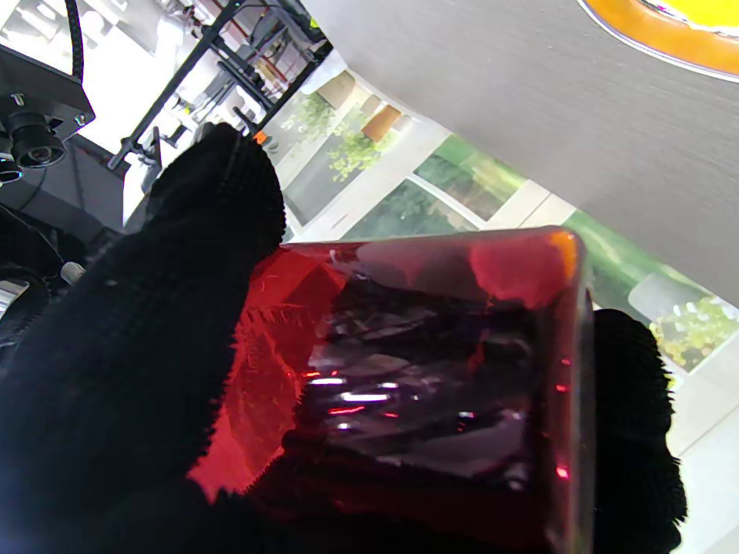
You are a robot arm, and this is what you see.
(1) How far away from the viewer does the spot at (x=539, y=171) sit? No need to be exact. Reply in plain English.
Solution: That's 539 mm.
(2) Of the two, the spot at (x=665, y=231) and the spot at (x=219, y=22), which is closest to the camera? Reply in plain English.
Solution: The spot at (x=665, y=231), I think.
(3) Which is closer to where the photo was taken from, the spot at (x=550, y=202) or the spot at (x=723, y=443)? Reply in plain English.
Solution: The spot at (x=723, y=443) is closer.
(4) What's the distance to the spot at (x=733, y=500) from the camera position? No need to be exact. Reply in plain English.
Solution: Depth: 362 mm.
(5) Estimate how far from the lens the spot at (x=693, y=481) is. No need to be exact. Reply in plain English.
Solution: Approximately 382 mm.
